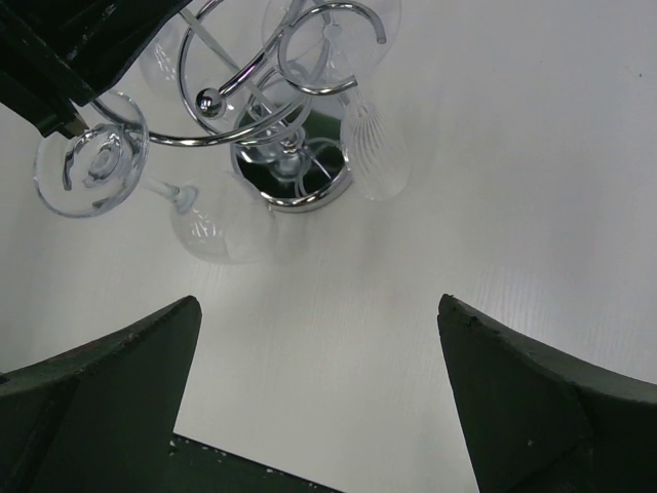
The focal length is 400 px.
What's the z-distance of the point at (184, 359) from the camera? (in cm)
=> 13.1
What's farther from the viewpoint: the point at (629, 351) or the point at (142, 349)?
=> point at (629, 351)
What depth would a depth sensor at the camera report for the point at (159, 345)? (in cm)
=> 11.1
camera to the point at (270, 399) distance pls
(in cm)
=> 42.9
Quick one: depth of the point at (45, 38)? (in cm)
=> 16.5
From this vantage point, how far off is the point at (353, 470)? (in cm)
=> 40.4
